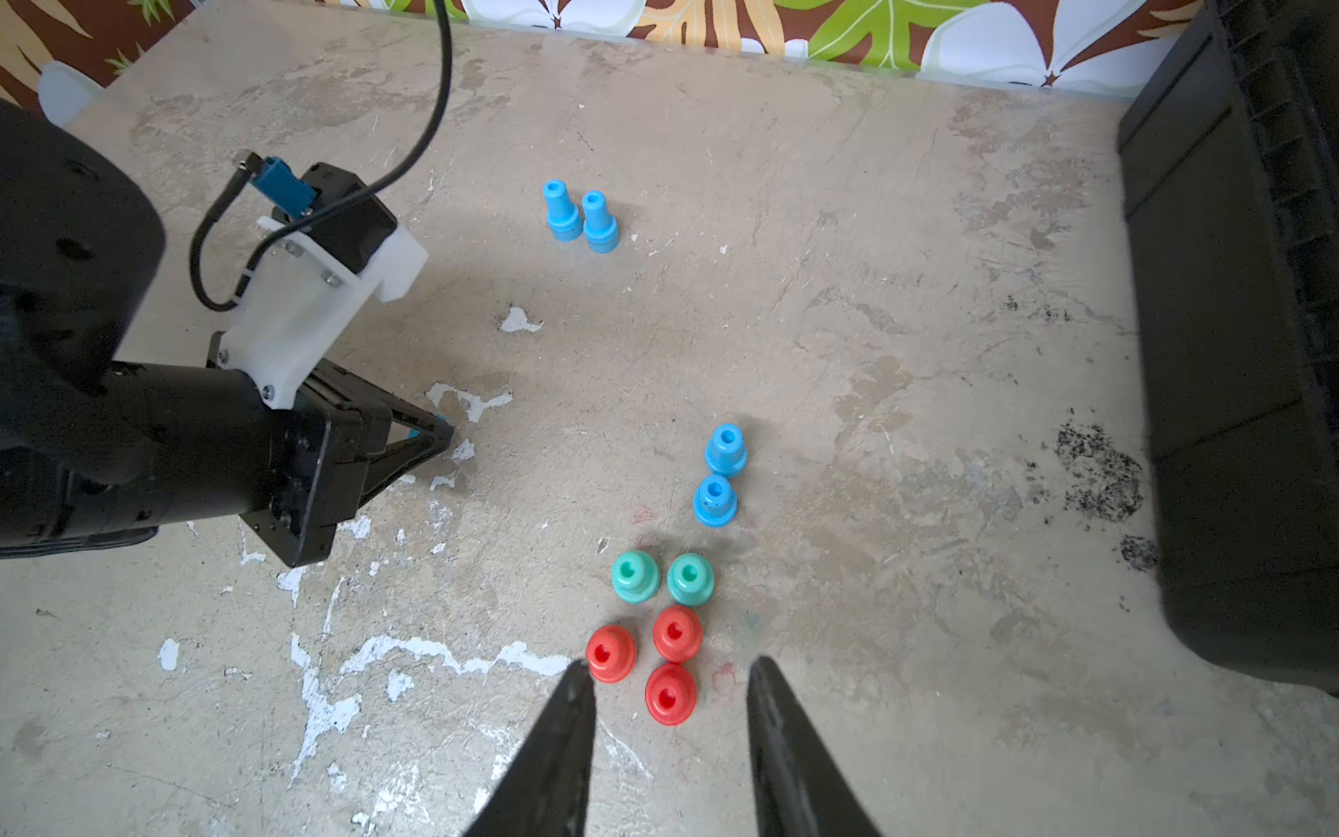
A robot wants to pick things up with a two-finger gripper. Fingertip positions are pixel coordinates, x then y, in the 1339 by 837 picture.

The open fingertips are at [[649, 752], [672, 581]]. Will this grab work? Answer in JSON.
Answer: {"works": false, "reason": "blocked"}

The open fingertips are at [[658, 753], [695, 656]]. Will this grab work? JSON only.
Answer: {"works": false, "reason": "finger_hits_object"}

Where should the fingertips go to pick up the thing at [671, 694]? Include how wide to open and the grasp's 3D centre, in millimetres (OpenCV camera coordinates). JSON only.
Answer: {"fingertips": [[642, 636], [717, 646]], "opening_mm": 40, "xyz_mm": [7, 111, 249]}

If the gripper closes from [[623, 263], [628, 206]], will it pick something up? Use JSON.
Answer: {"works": false, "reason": "slips"}

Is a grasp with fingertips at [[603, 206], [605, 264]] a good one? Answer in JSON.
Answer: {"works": true}

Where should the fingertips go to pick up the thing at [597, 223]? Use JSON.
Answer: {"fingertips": [[578, 237], [626, 236]]}

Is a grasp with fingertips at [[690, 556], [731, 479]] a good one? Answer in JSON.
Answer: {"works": false, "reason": "blocked"}

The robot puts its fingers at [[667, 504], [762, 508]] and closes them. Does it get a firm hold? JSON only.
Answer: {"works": true}

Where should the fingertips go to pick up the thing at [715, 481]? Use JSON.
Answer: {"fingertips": [[675, 502], [752, 514]]}

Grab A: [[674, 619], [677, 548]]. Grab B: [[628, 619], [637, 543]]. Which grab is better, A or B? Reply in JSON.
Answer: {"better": "B", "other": "slips"}

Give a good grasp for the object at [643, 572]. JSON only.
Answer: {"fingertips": [[637, 545], [640, 618]]}

